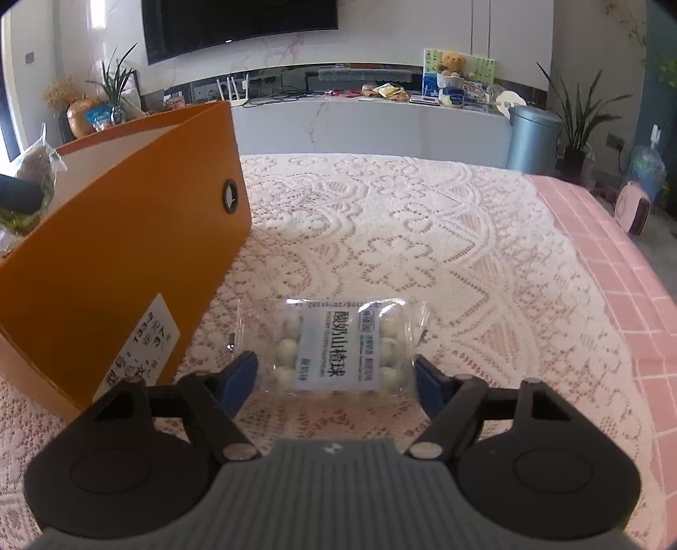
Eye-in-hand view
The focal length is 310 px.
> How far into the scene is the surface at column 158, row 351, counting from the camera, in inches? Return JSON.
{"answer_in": 5.8}
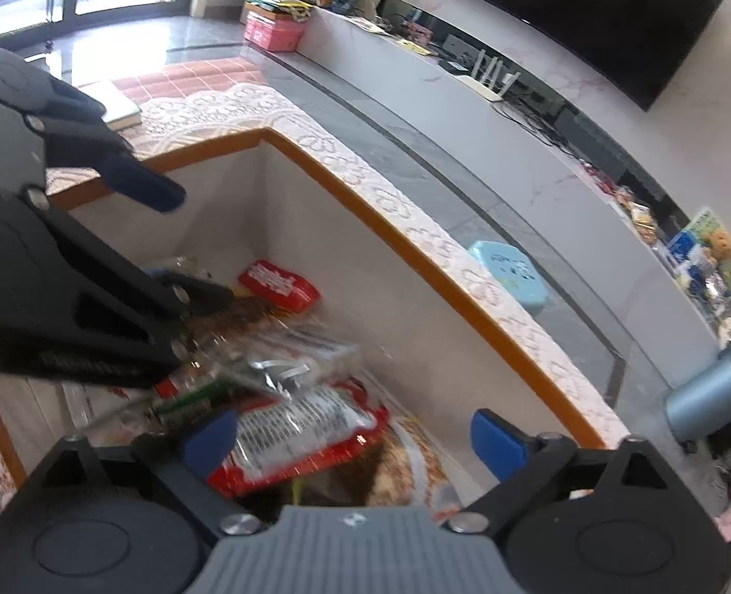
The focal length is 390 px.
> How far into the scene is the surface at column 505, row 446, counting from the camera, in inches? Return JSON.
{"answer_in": 4.0}
